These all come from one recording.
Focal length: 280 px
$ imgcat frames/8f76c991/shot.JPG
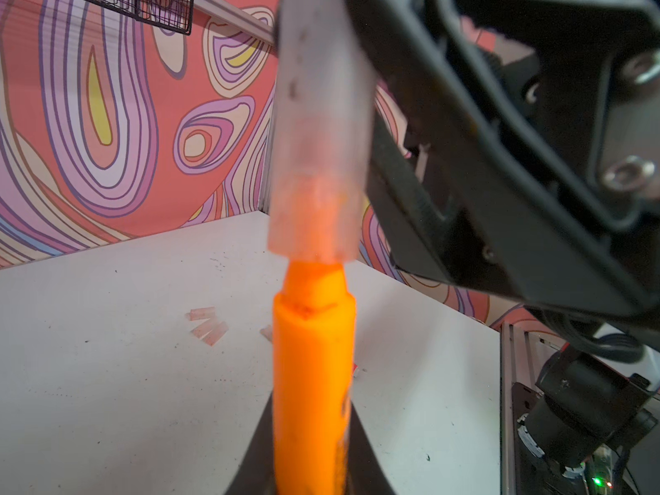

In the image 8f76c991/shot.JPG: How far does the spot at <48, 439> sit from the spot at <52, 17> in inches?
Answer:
21.0 inches
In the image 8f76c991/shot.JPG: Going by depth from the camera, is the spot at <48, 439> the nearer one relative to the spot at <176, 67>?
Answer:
yes
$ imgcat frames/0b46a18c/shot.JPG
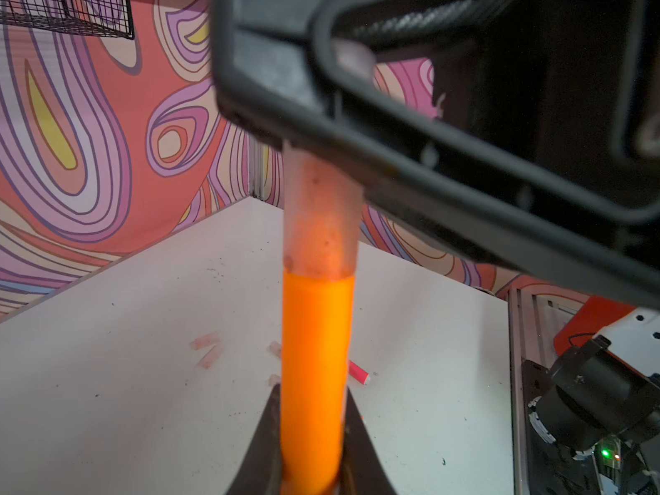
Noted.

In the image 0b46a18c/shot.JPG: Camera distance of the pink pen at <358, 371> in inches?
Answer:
16.5 inches
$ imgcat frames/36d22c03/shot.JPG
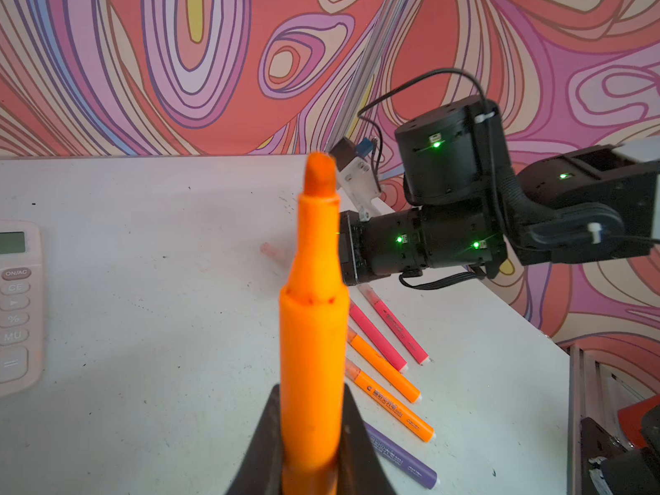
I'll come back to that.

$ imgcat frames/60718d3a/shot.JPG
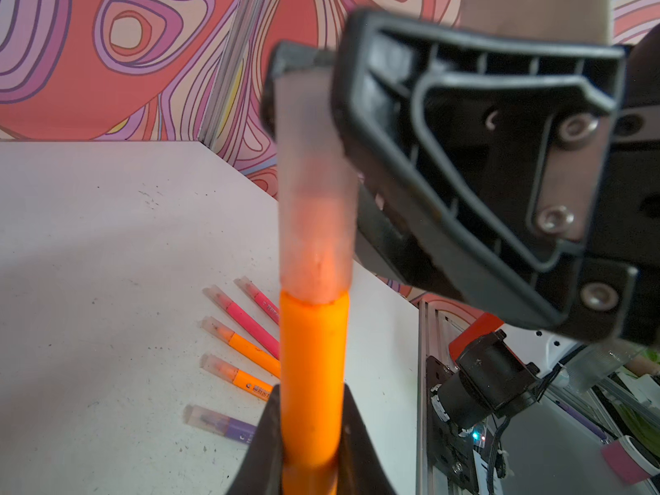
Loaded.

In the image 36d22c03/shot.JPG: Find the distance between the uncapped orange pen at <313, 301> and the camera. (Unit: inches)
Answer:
2.3 inches
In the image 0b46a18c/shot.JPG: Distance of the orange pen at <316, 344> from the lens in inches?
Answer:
2.4 inches
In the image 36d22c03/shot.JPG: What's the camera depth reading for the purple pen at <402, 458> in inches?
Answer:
11.1 inches
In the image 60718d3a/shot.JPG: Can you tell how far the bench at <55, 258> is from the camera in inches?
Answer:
11.3 inches
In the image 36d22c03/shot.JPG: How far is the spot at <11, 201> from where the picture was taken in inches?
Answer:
11.4 inches
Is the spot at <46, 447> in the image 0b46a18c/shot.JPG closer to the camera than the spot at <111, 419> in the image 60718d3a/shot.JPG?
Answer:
no
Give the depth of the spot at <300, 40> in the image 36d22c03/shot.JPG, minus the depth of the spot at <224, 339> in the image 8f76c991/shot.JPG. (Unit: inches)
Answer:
7.3 inches
